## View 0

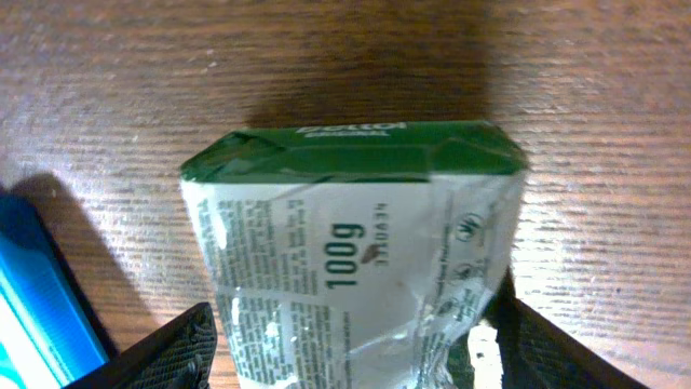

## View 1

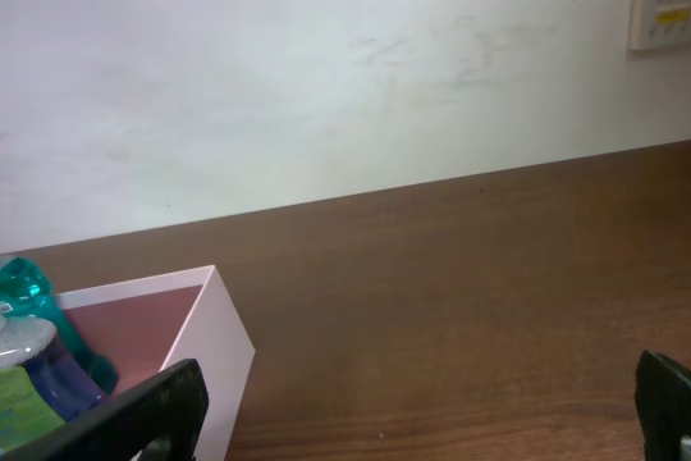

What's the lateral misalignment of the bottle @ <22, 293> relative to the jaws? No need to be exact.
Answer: Roughly 27cm left for the bottle @ <22, 293>.
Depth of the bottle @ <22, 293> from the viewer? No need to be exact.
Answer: The bottle @ <22, 293> sits about 29cm away.
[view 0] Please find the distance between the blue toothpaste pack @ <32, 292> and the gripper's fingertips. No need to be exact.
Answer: Estimated at 8cm.
